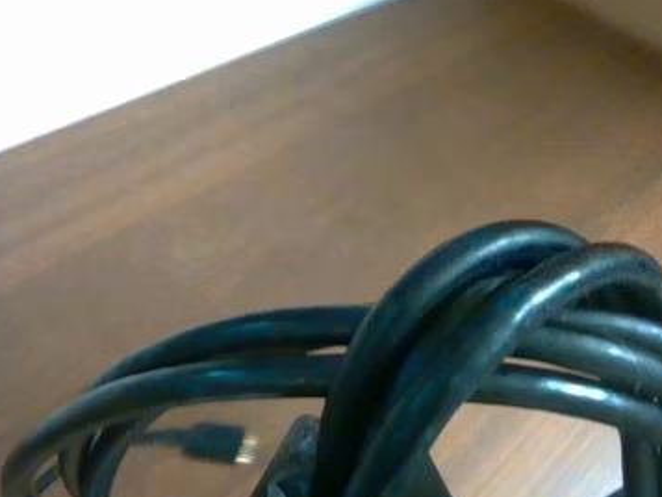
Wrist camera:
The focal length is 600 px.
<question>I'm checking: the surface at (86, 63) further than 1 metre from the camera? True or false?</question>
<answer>false</answer>
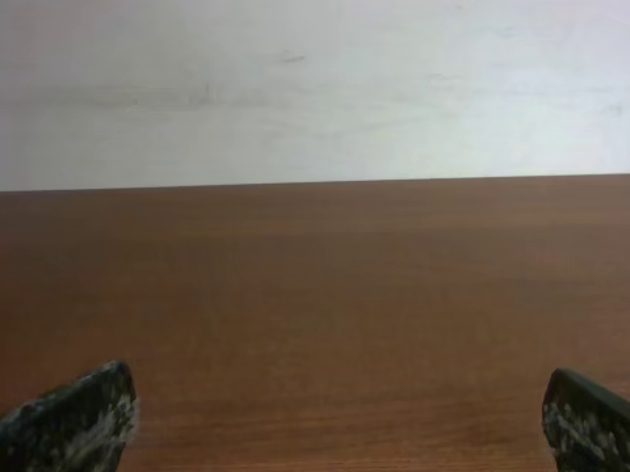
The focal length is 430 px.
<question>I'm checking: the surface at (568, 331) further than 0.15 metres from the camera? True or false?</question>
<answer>true</answer>
